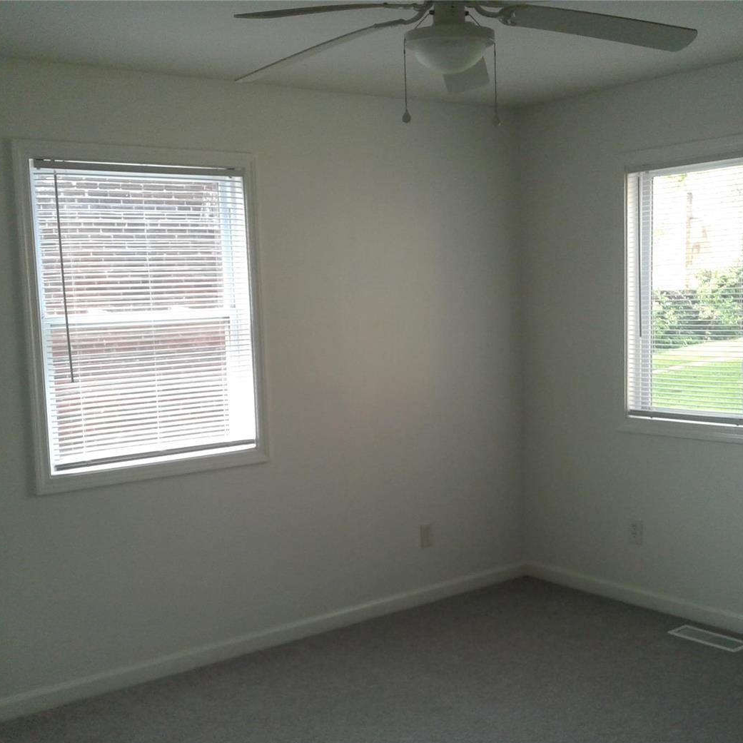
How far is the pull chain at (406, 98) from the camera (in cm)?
270.8
